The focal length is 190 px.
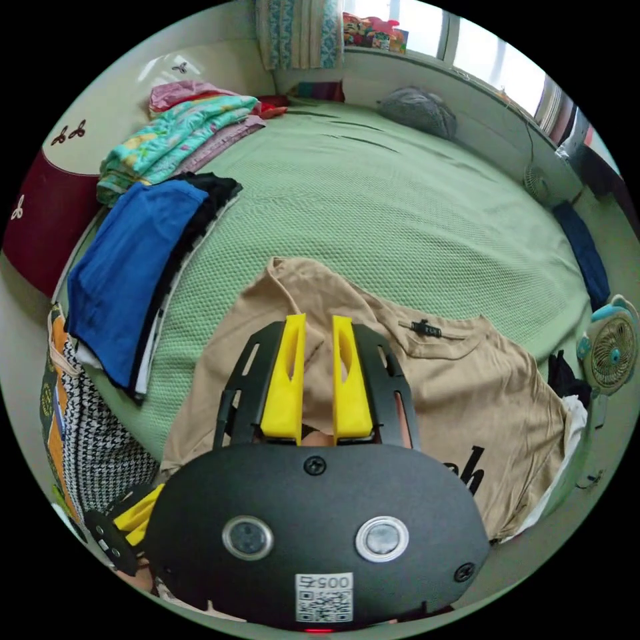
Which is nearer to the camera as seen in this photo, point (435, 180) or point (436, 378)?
point (436, 378)

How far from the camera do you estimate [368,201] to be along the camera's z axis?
0.291m

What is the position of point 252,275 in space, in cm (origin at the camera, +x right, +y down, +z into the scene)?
(-9.4, -6.7, 23.8)

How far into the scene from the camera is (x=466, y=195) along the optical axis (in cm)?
34.5

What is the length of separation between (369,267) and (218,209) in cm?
27.9

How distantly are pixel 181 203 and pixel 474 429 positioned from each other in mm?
527

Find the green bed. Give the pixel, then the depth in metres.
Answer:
[413,200], 0.301 metres

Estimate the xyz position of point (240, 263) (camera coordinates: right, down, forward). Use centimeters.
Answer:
(-11.6, -8.7, 24.4)

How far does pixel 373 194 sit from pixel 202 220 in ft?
1.001

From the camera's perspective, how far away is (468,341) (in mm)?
215

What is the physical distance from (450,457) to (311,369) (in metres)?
0.225

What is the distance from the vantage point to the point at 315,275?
0.752ft

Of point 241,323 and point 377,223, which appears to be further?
point 377,223

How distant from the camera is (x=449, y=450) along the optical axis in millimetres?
178

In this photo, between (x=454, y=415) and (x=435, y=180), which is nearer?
(x=454, y=415)

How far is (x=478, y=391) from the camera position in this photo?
184 mm

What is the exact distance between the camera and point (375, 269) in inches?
9.62

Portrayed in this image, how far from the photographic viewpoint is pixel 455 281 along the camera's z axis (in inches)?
9.75
